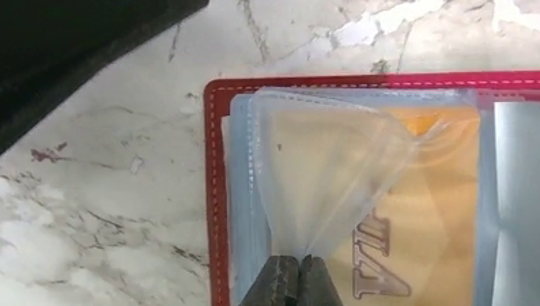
measured depth of the point at <181, 259> - 7.8 inches
the point at <127, 25> depth estimate - 4.1 inches
camera-nearest of the point at <26, 248> and the point at <306, 230> - the point at <306, 230>
distance camera to the point at <72, 170> - 8.2 inches
depth at the point at <271, 56> - 7.2 inches
viewer distance to the point at <358, 108> - 6.0 inches
the point at <358, 108> ↔ the point at <271, 56> distance - 1.7 inches
